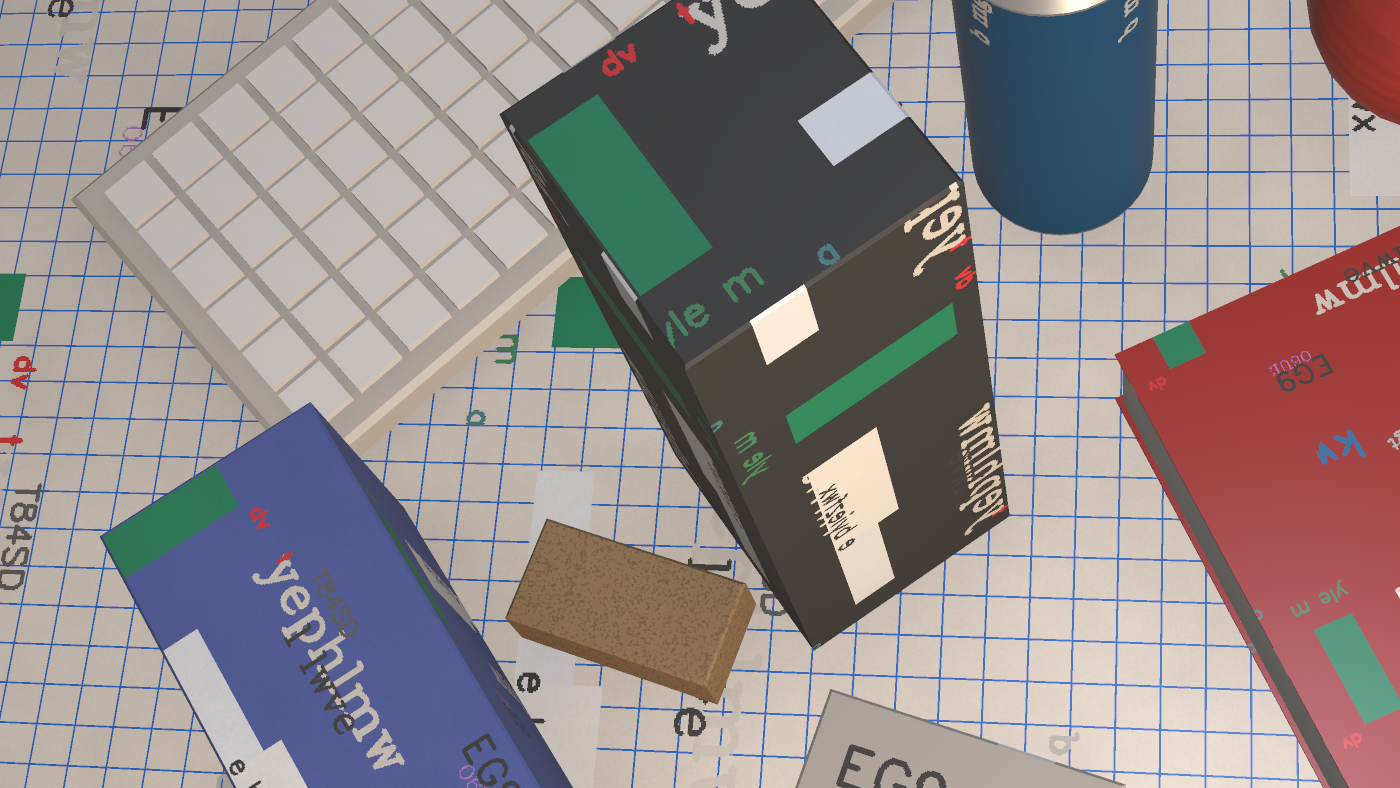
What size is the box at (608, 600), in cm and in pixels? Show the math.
Actual size ≈ 6.4 cm
Opposite edges: (524, 572), (739, 646)
Apparent size = √((739 - 524)² + (646 - 572)²) = 227 px
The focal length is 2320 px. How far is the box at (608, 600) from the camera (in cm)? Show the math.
Distance from the camera = focal length × actual size / apparent size = 2320 × 6.4 / 227 = 65.4 cm
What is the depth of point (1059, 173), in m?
0.64
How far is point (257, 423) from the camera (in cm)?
70.6
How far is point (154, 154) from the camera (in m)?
0.73
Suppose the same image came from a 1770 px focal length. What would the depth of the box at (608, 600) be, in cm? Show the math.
Distance from the camera = focal length × actual size / apparent size = 1770 × 6.4 / 227 = 49.9 cm
